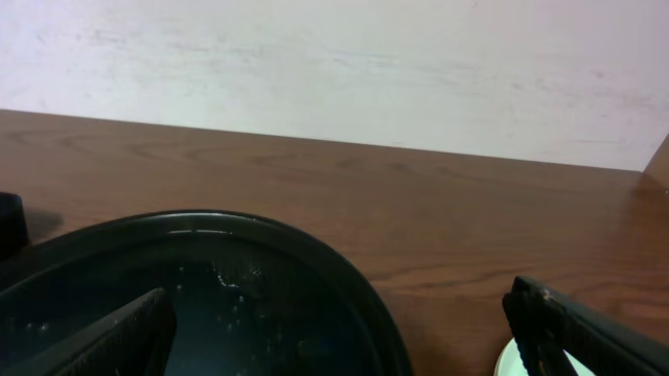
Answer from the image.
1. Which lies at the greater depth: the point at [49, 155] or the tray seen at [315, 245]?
the point at [49, 155]
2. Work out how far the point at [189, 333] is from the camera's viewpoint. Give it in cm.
~26.2cm
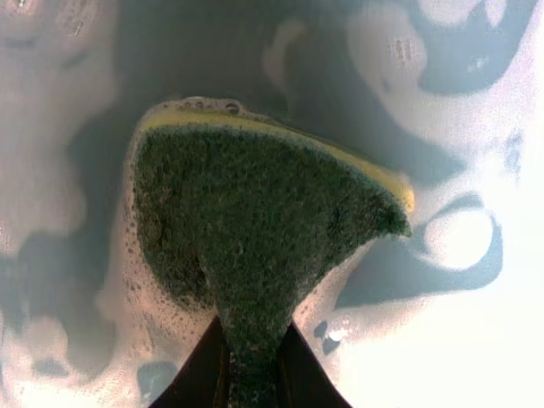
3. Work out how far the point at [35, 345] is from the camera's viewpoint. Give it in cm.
~9.3cm
